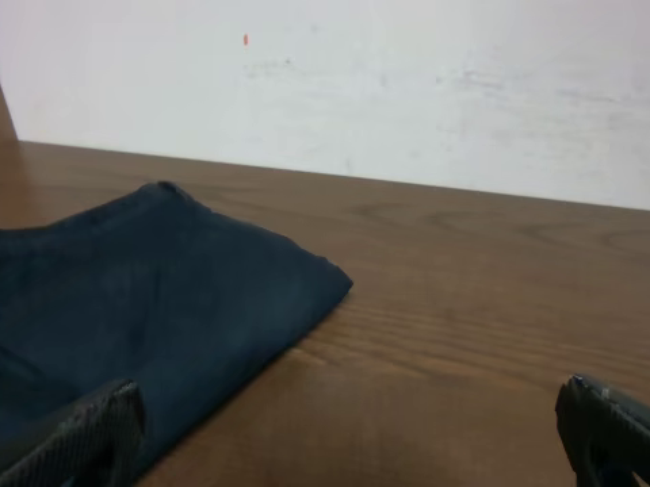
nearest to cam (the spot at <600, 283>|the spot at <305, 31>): The spot at <600, 283>
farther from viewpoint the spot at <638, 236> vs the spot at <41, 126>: The spot at <41, 126>
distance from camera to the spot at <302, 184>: 57.9 cm
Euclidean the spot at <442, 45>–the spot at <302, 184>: 24.0 cm
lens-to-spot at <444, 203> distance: 55.3 cm
